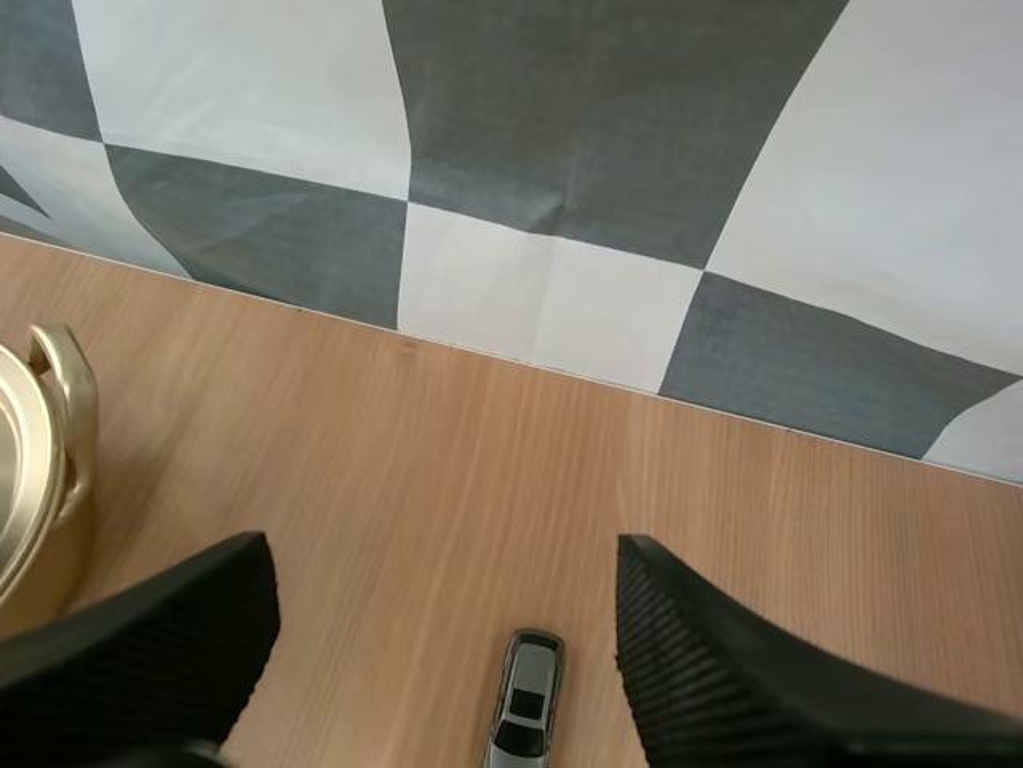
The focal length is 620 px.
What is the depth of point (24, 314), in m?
0.35
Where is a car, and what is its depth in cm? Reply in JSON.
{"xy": [534, 660], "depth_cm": 26.7}
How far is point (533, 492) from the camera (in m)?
0.33
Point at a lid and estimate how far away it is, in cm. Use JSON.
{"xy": [29, 440], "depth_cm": 24.5}
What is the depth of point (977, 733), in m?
0.05
